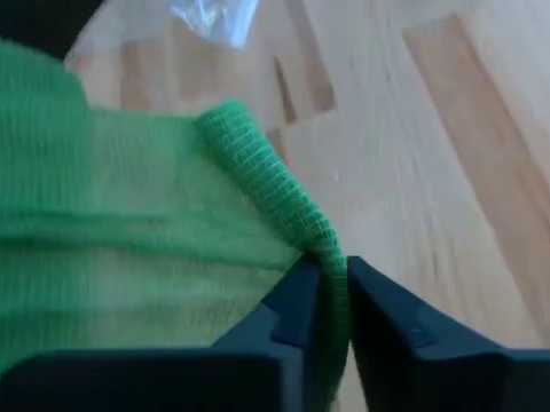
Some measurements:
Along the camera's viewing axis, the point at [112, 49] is 255 mm out.
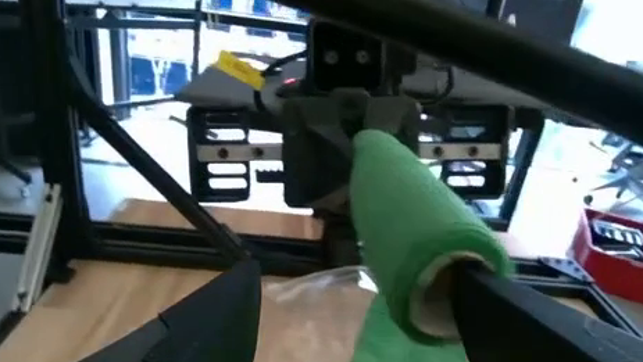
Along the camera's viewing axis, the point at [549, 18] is 3177 mm out.
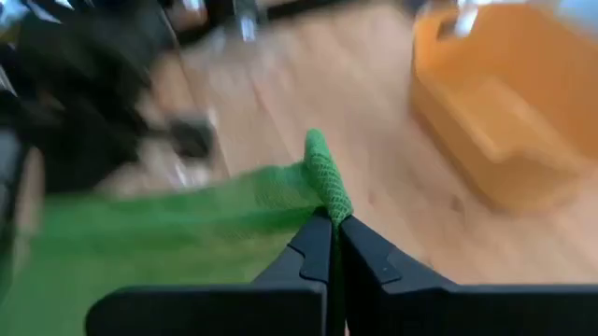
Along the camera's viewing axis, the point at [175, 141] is 222 mm out.
